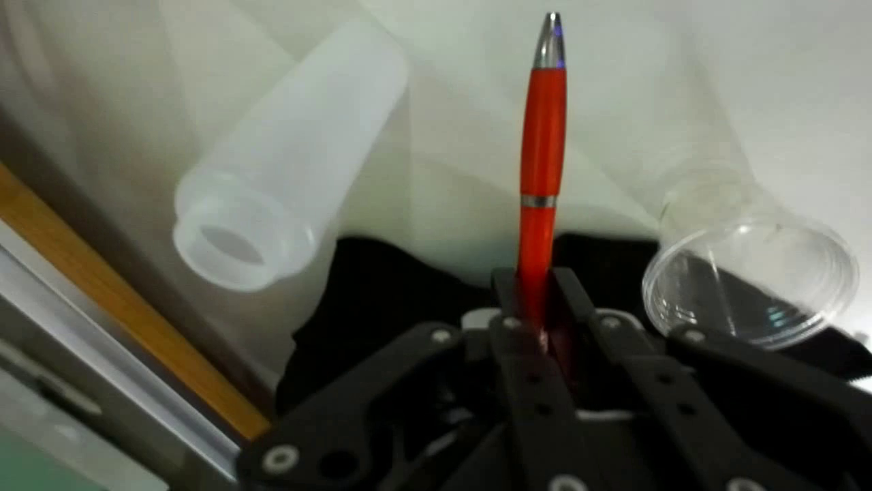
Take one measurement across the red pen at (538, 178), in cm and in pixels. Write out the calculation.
Actual span ~ 1.2 cm
Opposite edges: (520, 177), (560, 180)
Apparent span = sqrt((560 - 520)**2 + (180 - 177)**2) = 40 px
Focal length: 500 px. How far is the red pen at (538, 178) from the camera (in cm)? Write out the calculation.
Depth = focal length * actual span / apparent span = 500 * 1.2 / 40 = 15.0 cm
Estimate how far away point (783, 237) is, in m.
0.323
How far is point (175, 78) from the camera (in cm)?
33.6
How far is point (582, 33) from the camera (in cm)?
26.8
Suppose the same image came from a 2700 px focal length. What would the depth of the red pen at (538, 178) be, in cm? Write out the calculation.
Depth = focal length * actual span / apparent span = 2700 * 1.2 / 40 = 81.0 cm
